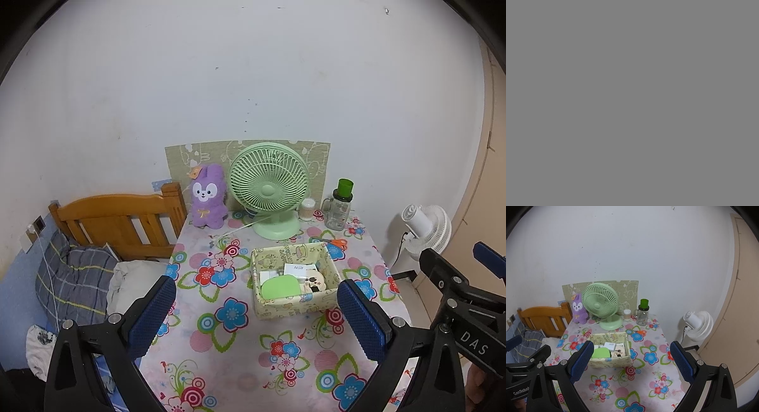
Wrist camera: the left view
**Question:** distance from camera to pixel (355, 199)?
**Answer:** about 30.2 inches

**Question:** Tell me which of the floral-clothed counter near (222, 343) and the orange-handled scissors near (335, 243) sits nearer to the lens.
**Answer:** the floral-clothed counter

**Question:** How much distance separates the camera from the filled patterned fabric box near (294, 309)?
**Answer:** about 15.7 inches

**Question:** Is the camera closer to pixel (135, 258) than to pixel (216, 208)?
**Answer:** no

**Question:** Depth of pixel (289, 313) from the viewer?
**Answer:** about 16.3 inches

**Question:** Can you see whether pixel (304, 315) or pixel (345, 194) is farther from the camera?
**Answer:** pixel (345, 194)

